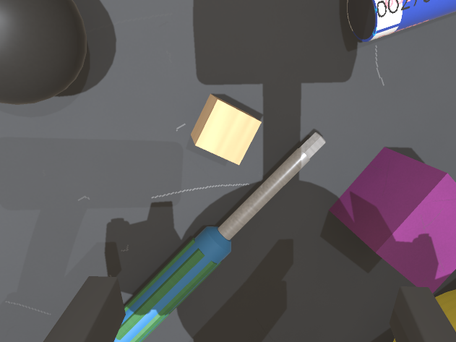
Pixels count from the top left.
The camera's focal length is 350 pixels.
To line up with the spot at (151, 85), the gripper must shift left.
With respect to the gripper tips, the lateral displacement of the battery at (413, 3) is 0.055 m right.
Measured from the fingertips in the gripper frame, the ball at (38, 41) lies 0.055 m left, 0.065 m up and 0.023 m forward.
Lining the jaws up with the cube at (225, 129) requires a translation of 0.013 m left and 0.032 m up.
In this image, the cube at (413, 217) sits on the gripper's right.
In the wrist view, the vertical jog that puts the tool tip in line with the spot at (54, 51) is 0.062 m up.
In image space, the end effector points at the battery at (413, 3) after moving up.
